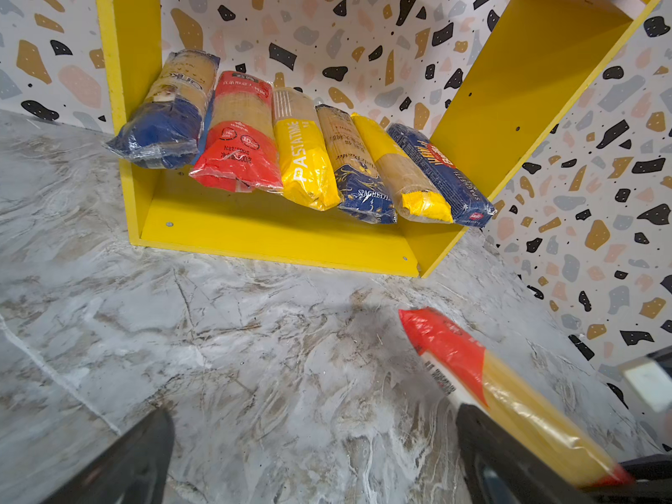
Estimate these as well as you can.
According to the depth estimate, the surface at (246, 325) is 35.3cm from the camera.
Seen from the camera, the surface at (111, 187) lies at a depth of 42.0cm.
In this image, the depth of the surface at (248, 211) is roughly 48.5cm.
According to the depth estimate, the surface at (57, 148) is 42.9cm from the camera.
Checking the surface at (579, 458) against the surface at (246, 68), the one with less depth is the surface at (579, 458).
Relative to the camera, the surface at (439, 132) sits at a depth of 58.2cm.
